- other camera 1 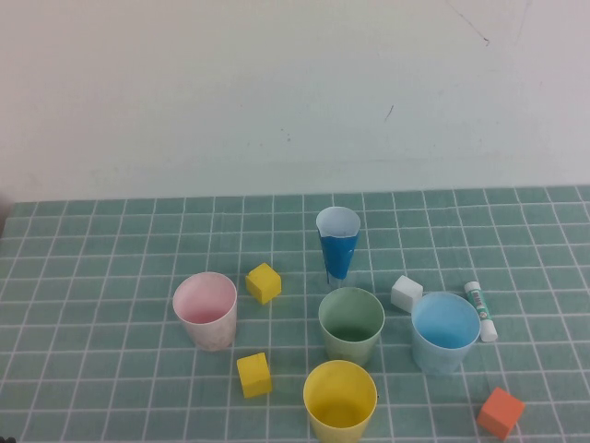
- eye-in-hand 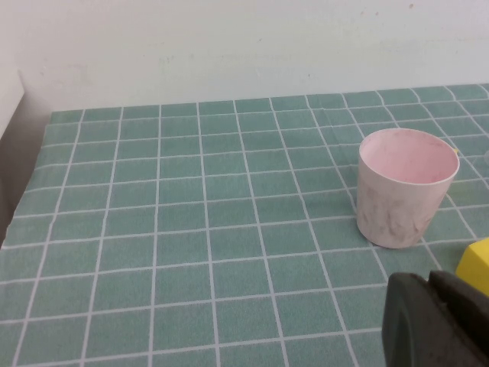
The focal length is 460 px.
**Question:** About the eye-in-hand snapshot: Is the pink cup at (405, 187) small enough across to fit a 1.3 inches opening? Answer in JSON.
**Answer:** {"estimate": false}

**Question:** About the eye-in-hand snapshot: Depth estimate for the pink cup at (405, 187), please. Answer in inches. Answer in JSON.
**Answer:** {"estimate_in": 14.5}

